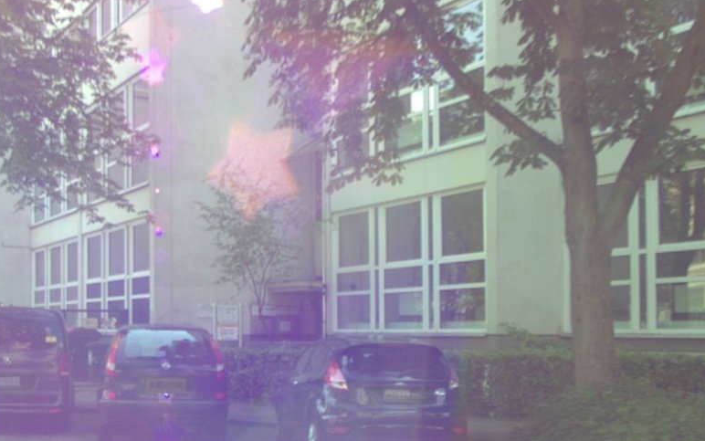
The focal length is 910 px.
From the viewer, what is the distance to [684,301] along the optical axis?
57.6 ft

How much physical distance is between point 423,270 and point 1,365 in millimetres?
13973

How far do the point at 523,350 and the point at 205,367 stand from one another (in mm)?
7294

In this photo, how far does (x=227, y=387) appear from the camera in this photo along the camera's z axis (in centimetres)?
1119

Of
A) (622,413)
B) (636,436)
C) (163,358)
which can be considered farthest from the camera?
(163,358)

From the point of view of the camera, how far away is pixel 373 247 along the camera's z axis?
2349 centimetres

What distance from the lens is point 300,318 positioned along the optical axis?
24.4m

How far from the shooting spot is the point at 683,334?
17242 millimetres

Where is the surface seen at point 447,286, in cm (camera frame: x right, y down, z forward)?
(185, 132, 1951)

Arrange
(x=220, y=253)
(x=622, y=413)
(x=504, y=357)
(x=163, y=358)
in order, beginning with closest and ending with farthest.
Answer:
(x=622, y=413), (x=163, y=358), (x=504, y=357), (x=220, y=253)

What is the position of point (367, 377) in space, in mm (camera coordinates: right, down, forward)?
(148, 1569, 9536)

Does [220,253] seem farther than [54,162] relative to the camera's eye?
Yes

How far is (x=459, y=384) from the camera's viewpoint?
9.99m

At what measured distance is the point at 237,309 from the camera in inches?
915

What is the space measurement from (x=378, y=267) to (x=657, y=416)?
1187 cm

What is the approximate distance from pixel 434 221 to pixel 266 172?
594cm

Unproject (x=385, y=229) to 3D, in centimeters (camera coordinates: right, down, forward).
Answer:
(68, 22, 2130)

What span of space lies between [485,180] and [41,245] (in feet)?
55.8

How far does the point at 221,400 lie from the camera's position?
36.5ft

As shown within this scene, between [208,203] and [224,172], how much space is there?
9.56 feet

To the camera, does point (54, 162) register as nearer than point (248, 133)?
Yes

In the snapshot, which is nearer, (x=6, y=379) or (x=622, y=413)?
(x=622, y=413)

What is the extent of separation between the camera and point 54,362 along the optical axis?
12534 mm
